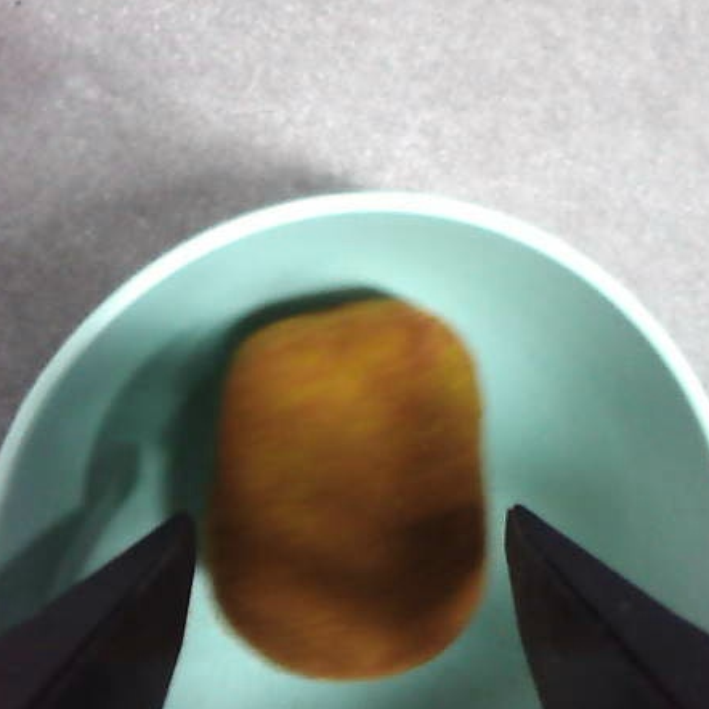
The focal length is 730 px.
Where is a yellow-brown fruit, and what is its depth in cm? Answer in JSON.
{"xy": [345, 449], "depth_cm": 12.0}
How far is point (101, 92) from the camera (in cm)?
16.6
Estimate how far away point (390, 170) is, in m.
0.174
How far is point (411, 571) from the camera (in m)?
0.122
